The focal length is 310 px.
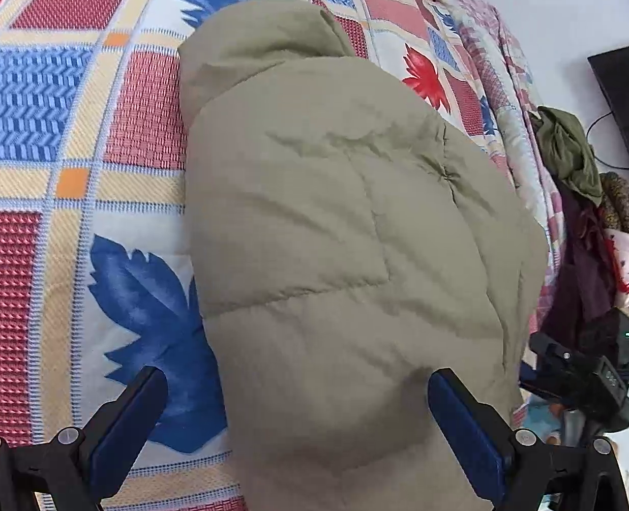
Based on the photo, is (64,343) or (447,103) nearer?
(64,343)

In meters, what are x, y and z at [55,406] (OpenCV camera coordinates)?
(-0.132, 0.075, 0.106)

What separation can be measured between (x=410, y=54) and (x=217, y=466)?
0.527 meters

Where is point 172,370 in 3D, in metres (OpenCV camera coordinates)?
(-0.078, 0.062, 0.152)

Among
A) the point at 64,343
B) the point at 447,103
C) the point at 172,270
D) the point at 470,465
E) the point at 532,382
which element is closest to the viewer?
the point at 470,465

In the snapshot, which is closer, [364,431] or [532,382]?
[364,431]

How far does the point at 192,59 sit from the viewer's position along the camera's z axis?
0.153 m

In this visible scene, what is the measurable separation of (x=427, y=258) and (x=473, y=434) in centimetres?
8.2

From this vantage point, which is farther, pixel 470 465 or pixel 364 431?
pixel 364 431

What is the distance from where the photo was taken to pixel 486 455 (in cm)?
6.7

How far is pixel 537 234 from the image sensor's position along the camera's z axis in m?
0.180

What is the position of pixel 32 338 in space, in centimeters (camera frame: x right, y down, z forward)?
(-14.2, 3.9, 10.7)

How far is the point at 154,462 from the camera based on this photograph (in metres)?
0.128

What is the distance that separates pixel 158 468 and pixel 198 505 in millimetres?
36

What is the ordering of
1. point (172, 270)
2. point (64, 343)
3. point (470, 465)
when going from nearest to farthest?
point (470, 465) < point (64, 343) < point (172, 270)

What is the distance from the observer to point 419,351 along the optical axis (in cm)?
13.2

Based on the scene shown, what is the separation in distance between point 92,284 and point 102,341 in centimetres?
3.1

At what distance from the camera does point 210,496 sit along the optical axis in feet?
0.457

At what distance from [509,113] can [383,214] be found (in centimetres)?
68.6

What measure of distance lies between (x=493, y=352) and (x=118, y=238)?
22.3cm

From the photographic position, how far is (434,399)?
11.2 cm

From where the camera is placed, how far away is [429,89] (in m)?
0.387

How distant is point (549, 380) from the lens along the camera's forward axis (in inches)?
10.15
